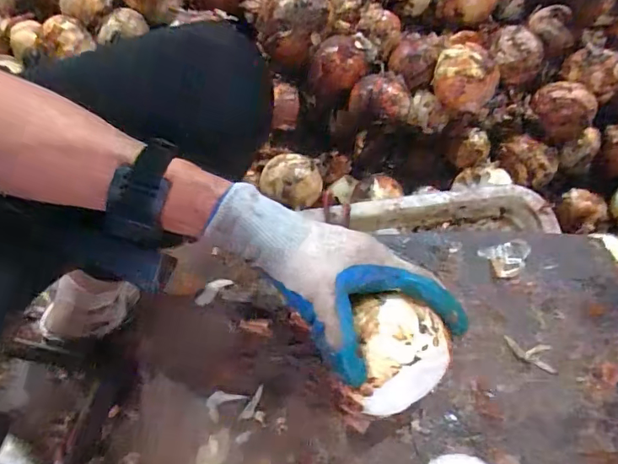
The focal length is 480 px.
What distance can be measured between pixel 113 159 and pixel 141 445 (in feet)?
1.556

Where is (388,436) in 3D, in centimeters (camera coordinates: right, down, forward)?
(6.2, 16.1, 37.8)

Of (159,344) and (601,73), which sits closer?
(159,344)

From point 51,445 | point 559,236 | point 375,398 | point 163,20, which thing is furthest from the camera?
point 163,20

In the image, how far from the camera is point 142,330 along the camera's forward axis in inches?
15.28

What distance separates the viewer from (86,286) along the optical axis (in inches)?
21.51

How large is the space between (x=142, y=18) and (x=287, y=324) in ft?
2.086

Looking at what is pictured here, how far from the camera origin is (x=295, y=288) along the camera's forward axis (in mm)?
320

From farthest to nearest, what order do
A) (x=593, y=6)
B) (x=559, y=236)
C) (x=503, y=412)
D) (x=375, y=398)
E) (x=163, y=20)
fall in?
(x=163, y=20) > (x=593, y=6) > (x=559, y=236) > (x=503, y=412) > (x=375, y=398)

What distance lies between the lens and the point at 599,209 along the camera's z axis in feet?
2.383

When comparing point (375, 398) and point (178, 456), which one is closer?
point (375, 398)

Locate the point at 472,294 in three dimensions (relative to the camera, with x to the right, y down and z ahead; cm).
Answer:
(14.6, 5.5, 42.8)

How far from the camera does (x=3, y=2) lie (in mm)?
842

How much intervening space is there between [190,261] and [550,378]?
1.043 ft

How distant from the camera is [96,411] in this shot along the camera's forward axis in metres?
0.642

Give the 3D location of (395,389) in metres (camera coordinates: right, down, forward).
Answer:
(0.059, 0.108, 0.329)

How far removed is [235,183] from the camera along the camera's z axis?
0.326 metres

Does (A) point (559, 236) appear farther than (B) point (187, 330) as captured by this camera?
Yes

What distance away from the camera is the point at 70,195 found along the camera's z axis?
0.329m

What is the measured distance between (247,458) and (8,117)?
0.935ft

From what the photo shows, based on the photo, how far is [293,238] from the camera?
0.323 metres

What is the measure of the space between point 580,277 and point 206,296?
1.097 feet

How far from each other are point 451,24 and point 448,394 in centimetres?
59.9
